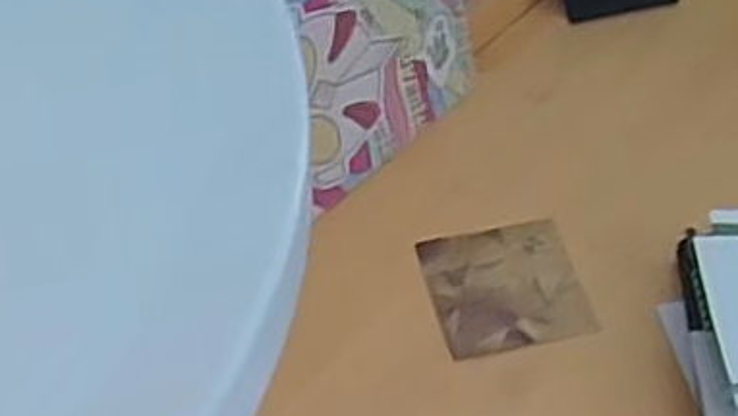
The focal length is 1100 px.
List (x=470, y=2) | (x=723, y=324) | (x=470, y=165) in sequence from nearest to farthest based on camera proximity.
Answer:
(x=723, y=324) → (x=470, y=165) → (x=470, y=2)

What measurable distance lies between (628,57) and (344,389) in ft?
1.200

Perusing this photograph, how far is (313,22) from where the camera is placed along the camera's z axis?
0.706m

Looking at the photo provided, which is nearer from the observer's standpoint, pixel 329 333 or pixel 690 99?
pixel 329 333

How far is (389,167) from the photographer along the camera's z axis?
0.778 metres

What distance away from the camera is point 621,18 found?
89.4 centimetres

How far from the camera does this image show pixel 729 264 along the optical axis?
0.637 m

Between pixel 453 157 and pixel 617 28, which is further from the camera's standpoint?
pixel 617 28

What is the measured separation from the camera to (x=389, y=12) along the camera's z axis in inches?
29.66

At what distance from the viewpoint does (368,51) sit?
745mm

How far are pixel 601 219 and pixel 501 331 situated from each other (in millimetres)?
124

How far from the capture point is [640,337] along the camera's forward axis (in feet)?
2.255

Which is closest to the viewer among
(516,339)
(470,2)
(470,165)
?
(516,339)

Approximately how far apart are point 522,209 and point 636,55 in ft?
0.631

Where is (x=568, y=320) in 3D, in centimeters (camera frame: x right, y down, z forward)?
(12.7, 7.1, 68.9)

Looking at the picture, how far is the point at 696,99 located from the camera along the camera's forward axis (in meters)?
0.830

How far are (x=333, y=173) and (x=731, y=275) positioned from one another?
0.273 metres

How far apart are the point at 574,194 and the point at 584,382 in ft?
0.530

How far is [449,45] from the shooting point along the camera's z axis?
2.647ft

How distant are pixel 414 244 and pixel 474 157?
0.091 metres

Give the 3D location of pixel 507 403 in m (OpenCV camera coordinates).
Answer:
(0.083, 0.118, 0.657)

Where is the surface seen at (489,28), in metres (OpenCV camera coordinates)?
(0.096, -0.142, 0.870)

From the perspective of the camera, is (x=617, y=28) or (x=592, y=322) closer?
(x=592, y=322)
